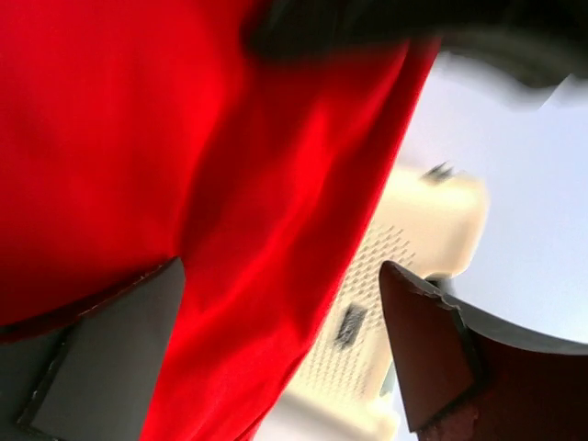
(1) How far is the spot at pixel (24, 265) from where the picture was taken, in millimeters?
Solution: 102 millimeters
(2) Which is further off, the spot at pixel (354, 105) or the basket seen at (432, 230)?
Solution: The basket seen at (432, 230)
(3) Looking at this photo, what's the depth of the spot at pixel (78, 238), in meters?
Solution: 0.110 meters
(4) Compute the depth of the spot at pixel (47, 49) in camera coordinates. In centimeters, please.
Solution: 9.1 centimeters
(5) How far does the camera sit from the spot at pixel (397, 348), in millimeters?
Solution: 123 millimeters
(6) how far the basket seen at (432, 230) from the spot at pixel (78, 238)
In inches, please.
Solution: 13.5 inches
